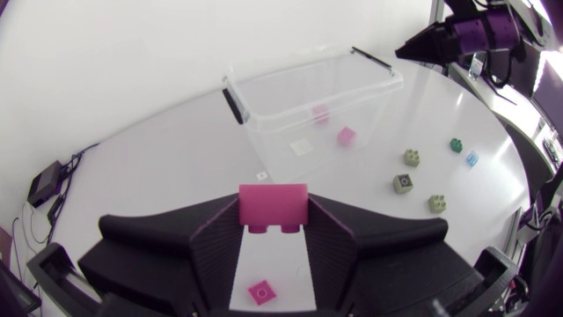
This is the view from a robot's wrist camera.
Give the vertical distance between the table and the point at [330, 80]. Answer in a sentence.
Its height is 9.3 centimeters.

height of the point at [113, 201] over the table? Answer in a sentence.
It's 0.0 centimeters up.

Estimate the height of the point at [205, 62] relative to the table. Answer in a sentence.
It's 10.4 centimeters up.

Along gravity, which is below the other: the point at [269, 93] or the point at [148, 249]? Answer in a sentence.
The point at [269, 93] is lower.

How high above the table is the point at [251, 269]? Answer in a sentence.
It's 0.0 centimeters up.

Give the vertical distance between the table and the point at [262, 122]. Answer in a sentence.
Its height is 17.4 centimeters.

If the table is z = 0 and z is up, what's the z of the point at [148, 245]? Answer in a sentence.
It's 27.2 centimeters up.

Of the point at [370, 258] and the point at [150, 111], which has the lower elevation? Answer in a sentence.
It's the point at [150, 111].

